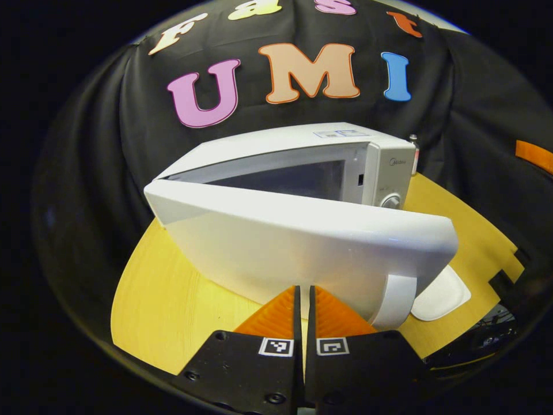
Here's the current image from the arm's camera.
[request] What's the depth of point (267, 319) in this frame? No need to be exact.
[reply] 4 inches.
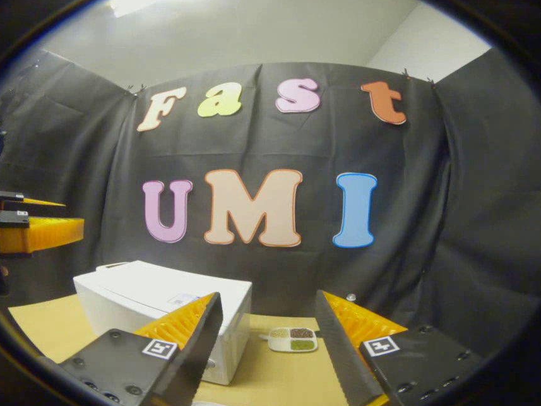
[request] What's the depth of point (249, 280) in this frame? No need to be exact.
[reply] 28 inches.
